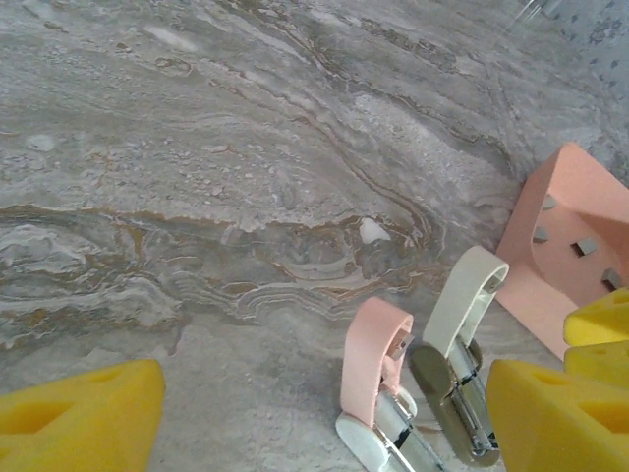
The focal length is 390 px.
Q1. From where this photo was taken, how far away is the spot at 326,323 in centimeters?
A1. 19.7

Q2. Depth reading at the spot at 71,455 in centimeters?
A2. 6.2

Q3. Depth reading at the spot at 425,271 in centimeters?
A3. 24.4

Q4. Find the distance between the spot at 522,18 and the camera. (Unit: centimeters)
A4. 59.7

